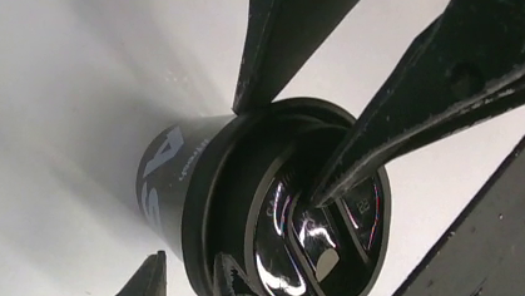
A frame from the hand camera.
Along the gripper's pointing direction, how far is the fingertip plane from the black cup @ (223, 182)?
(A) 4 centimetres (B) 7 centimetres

A

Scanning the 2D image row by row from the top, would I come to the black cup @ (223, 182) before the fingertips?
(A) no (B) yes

B

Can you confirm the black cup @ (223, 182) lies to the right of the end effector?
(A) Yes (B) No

A

